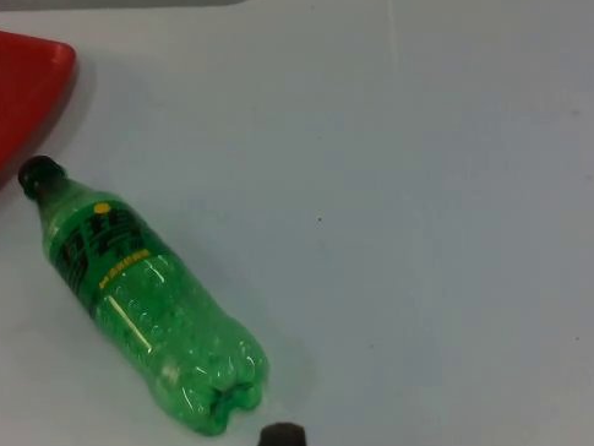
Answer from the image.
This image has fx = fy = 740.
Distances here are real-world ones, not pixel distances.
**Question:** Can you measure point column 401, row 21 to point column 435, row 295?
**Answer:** Best guess: 315 mm.

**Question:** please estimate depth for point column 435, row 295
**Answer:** 483 mm.

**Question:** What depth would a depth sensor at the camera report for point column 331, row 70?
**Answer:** About 651 mm from the camera.

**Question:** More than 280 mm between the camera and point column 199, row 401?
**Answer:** yes

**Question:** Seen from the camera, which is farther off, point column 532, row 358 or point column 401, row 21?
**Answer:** That's point column 401, row 21.

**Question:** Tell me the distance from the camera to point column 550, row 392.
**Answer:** It's roughly 432 mm from the lens.

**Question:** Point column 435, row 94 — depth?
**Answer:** Approximately 624 mm.

